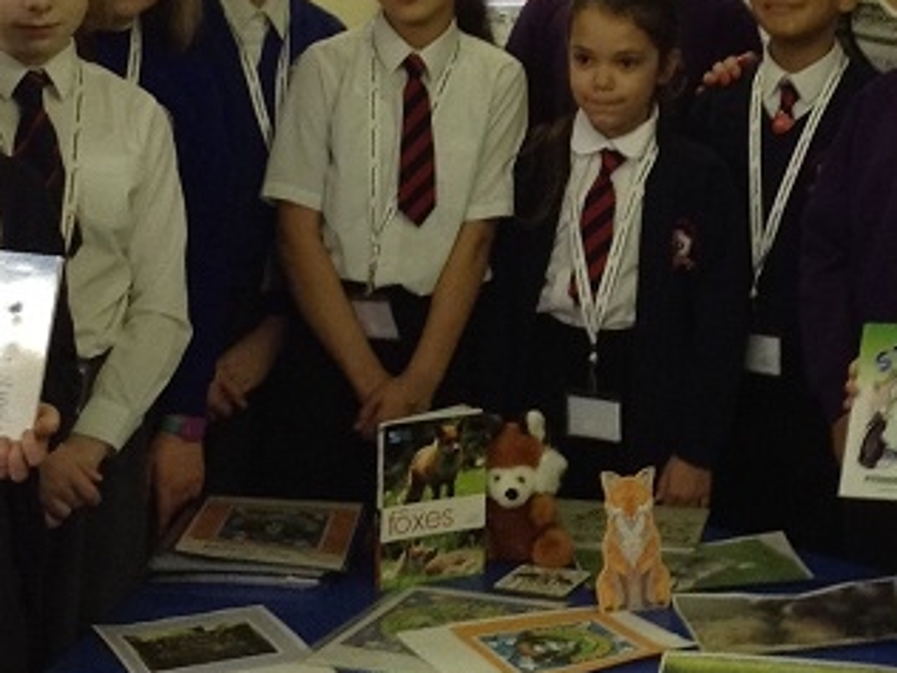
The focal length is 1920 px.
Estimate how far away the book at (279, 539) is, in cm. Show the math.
Edges: (183, 527), (354, 538)
Physical size ≈ 24.6 cm
Size in the image = sqrt((354 - 183)^2 + (538 - 527)^2) = 171 px
Depth = focal length * physical size / size in the image = 1920 * 24.6 / 171 = 276.2 cm
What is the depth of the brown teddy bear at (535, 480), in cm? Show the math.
Edges: (532, 410), (545, 568)
Physical size ≈ 22.3 cm
Size in the image = sqrt((545 - 532)^2 + (568 - 410)^2) = 159 px
Depth = focal length * physical size / size in the image = 1920 * 22.3 / 159 = 269.3 cm
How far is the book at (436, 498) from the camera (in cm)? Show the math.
Edges: (437, 410), (432, 582)
Physical size ≈ 23.4 cm
Size in the image = sqrt((437 - 432)^2 + (582 - 410)^2) = 172 px
Depth = focal length * physical size / size in the image = 1920 * 23.4 / 172 = 261.2 cm
